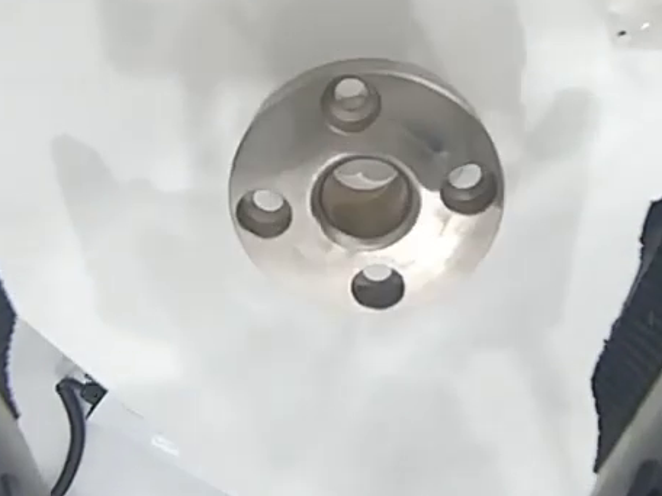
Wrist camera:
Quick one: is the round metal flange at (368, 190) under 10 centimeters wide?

Yep.

